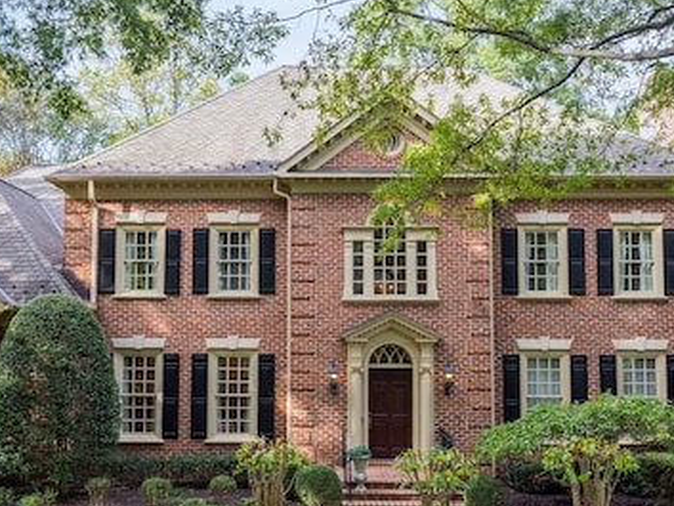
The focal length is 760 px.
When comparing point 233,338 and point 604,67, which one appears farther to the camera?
point 233,338

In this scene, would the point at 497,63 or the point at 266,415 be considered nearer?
the point at 266,415

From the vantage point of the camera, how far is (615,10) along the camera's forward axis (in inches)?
401

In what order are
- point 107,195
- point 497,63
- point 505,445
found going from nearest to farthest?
point 505,445 < point 107,195 < point 497,63

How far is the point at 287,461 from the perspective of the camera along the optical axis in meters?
9.41

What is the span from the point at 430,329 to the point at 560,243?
375cm

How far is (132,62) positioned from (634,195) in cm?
1250

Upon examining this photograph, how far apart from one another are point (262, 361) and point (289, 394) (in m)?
1.12

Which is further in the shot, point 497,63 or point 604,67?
point 497,63

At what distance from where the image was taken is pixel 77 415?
14.6 meters

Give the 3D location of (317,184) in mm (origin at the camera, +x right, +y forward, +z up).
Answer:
(-436, 17024, 1537)

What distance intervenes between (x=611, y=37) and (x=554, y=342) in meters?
9.66

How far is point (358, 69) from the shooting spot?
10.6 meters

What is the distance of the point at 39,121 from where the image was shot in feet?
110

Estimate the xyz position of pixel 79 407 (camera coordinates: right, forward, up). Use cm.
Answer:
(-506, 1469, -304)

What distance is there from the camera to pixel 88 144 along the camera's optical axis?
34.5 m

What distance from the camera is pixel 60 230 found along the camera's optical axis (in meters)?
21.9

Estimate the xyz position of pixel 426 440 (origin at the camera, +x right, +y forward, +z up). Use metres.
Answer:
(1.95, 16.49, -4.09)

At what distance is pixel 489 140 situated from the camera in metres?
11.0

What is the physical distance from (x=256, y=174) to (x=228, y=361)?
4.38 meters

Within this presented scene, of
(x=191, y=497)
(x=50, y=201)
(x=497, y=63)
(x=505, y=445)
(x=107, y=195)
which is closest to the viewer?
(x=505, y=445)

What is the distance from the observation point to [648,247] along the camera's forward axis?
17.7 m

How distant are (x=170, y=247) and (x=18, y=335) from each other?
13.9 feet
